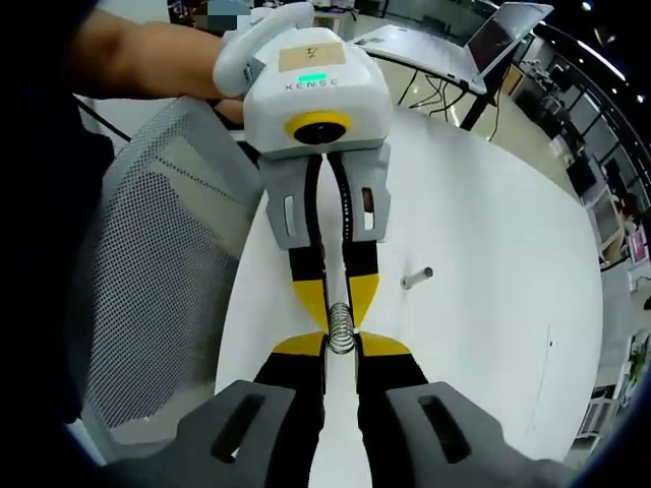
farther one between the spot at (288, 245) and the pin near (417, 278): the pin near (417, 278)
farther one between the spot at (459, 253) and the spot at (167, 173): the spot at (459, 253)
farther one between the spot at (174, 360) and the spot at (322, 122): the spot at (174, 360)
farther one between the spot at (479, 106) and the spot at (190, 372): the spot at (479, 106)
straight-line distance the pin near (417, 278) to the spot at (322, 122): 19.4 cm
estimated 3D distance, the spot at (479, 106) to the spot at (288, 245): 63.4 cm
